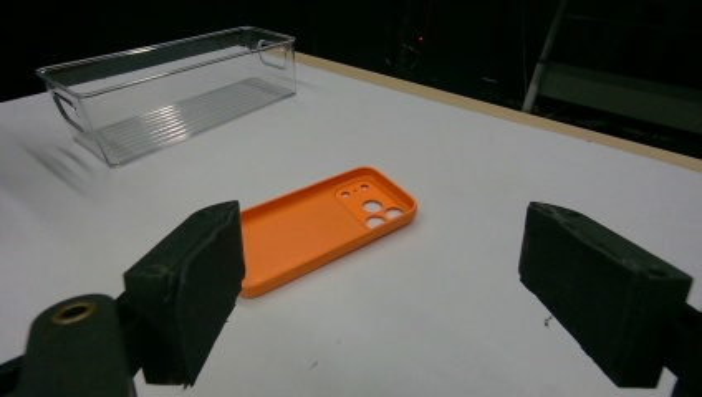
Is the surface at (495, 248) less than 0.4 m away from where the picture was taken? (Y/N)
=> Y
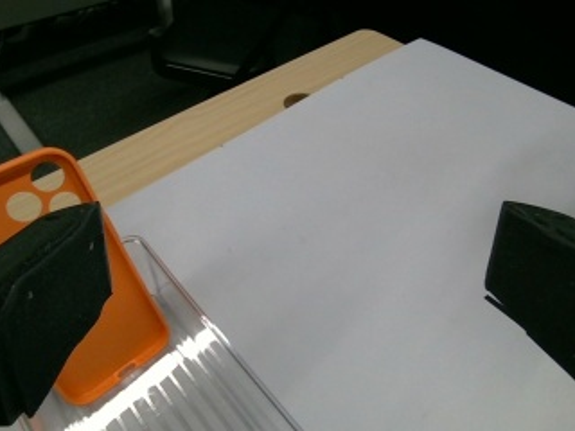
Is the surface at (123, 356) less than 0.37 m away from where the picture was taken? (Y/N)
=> Y
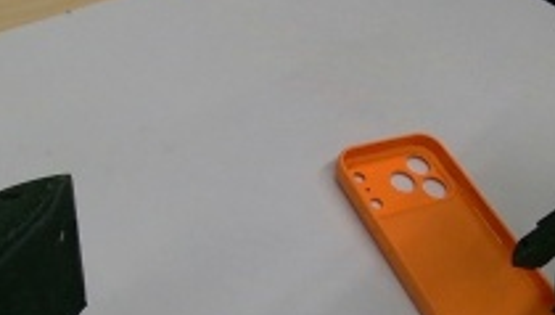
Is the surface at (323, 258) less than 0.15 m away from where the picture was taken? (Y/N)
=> N
